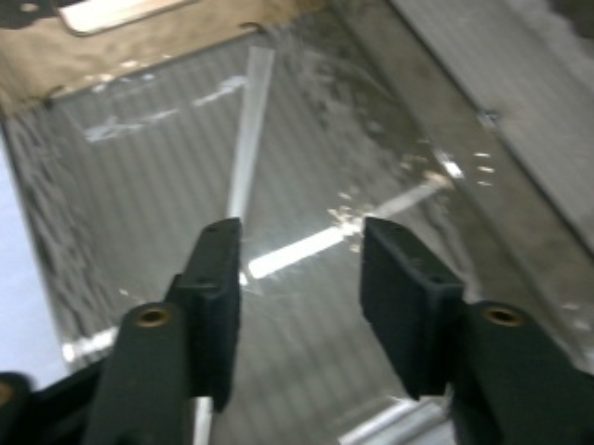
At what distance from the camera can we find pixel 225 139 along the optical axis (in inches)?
9.47

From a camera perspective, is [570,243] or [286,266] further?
[286,266]

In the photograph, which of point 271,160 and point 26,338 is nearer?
point 26,338

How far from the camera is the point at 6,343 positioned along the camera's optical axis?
19.0 centimetres

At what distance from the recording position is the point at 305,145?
0.802 ft

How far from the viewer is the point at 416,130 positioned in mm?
209

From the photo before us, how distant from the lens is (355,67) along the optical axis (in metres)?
0.224

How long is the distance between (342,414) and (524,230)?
0.117 m

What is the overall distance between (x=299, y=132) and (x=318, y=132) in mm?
11

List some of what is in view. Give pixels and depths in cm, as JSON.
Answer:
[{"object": "pale straw", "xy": [247, 130], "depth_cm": 24.5}]

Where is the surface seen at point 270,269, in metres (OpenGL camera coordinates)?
(-0.015, -0.025, -0.215)

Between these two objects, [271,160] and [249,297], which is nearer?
[249,297]

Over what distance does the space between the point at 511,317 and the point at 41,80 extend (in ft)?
0.881

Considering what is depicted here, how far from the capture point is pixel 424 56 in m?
0.184

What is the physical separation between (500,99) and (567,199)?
0.249 feet

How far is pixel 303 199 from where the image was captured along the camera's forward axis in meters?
0.232

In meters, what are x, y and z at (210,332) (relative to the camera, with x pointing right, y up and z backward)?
(-0.016, -0.020, -0.073)

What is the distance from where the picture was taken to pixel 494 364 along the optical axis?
60 mm
